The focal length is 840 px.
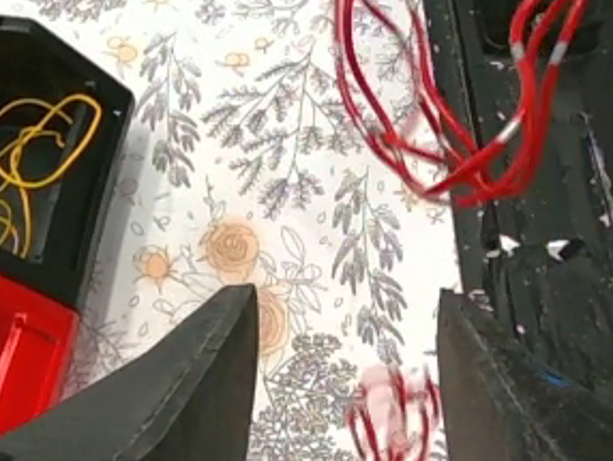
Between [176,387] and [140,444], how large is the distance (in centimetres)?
1.7

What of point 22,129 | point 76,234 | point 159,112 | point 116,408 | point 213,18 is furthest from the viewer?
point 213,18

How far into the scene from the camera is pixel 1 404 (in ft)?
1.120

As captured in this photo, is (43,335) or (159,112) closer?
(43,335)

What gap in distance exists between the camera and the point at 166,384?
0.099 m

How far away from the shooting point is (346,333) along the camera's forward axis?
403mm

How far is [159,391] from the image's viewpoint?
9.6cm

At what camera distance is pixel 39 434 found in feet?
0.278

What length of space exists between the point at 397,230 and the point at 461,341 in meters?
0.315

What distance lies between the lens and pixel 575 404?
0.092 m

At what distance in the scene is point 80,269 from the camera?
0.381 meters

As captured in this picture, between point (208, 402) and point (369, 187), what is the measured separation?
34.7 centimetres

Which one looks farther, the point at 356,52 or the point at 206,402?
the point at 356,52

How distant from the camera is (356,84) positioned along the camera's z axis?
1.556 feet

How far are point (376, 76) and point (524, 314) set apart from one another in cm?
16.0

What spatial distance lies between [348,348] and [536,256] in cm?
11.1

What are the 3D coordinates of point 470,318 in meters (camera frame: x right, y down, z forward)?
(0.024, 0.013, 0.124)

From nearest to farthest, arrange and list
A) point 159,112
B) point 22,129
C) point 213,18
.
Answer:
point 22,129
point 159,112
point 213,18

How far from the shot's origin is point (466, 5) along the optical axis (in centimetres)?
50.6

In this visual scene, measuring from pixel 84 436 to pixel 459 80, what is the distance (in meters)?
0.425

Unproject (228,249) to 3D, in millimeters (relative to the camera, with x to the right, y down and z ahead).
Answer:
(-38, 9, 423)

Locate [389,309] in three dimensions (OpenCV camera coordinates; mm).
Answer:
(41, 38, 409)

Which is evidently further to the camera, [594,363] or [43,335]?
[594,363]
